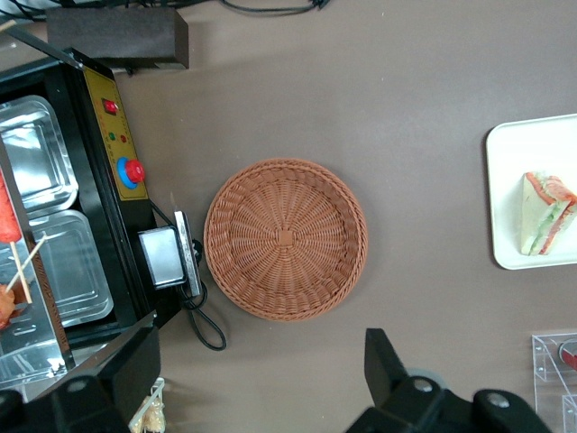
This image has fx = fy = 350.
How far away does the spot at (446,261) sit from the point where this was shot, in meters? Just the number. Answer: 0.655
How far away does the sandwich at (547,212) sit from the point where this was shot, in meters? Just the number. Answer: 0.545
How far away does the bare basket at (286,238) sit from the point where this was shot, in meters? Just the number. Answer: 0.657
